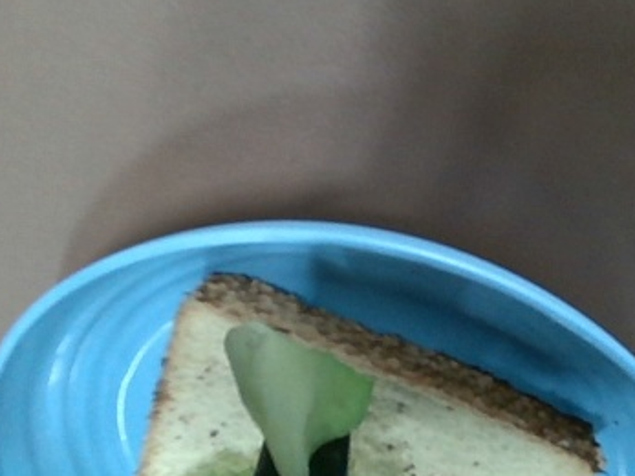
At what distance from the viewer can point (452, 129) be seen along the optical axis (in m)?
0.152

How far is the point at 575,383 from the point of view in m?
0.168

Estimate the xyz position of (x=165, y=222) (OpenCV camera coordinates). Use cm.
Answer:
(-3.8, -0.4, 18.3)

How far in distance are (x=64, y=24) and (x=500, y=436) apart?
5.39 inches

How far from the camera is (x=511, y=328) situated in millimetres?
167

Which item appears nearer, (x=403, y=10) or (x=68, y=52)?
(x=403, y=10)

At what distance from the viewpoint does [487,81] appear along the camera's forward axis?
145 mm

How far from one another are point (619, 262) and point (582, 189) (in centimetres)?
2.1

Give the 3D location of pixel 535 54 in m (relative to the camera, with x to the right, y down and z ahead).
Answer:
(0.044, -0.037, 0.140)

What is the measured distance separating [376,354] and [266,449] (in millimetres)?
33

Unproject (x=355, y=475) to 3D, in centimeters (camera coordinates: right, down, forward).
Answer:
(1.0, 5.8, 17.5)

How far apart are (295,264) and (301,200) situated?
0.015 meters

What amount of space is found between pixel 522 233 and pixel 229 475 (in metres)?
0.096

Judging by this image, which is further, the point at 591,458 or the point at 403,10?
the point at 591,458

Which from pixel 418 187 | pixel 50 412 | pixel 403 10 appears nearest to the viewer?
pixel 403 10

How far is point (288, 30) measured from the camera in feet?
0.490

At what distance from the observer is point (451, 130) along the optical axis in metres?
0.153

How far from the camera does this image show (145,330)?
18.6cm

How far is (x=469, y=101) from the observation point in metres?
0.148

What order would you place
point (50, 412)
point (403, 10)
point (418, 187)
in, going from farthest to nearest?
1. point (50, 412)
2. point (418, 187)
3. point (403, 10)

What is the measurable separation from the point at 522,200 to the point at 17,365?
131 millimetres

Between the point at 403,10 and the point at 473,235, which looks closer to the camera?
the point at 403,10

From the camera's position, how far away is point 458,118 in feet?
0.494
